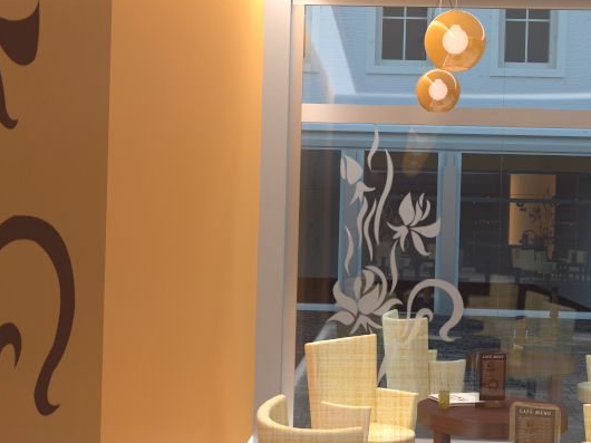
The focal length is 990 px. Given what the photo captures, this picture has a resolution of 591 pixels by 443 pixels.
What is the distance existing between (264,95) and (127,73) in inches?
150

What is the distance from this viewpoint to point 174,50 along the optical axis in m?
4.57

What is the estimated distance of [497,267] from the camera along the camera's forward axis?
7467 mm

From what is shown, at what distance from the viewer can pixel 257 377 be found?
7557mm

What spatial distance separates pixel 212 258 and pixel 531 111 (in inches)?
120

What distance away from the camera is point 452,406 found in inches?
226

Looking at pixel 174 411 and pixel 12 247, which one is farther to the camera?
pixel 174 411

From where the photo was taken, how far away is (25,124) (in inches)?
109

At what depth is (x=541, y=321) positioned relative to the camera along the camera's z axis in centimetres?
743

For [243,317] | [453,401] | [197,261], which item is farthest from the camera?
[243,317]

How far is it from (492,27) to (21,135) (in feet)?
17.6

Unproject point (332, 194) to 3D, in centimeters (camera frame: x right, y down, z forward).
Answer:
(29, -21, 759)

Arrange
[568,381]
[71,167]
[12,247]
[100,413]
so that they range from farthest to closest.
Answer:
[568,381] → [100,413] → [71,167] → [12,247]

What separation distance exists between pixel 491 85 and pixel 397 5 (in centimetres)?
94

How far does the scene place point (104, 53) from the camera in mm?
3489

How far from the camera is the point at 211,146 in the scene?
5543 mm

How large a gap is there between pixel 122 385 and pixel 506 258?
4297 millimetres

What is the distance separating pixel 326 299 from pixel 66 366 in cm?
453

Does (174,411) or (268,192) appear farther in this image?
(268,192)

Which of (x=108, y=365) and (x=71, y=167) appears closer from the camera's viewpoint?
(x=71, y=167)

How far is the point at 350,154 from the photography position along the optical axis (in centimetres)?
758

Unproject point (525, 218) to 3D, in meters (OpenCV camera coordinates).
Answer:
(1.75, -0.03, 7.45)

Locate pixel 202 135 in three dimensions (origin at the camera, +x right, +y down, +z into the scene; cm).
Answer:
(-49, -45, 528)
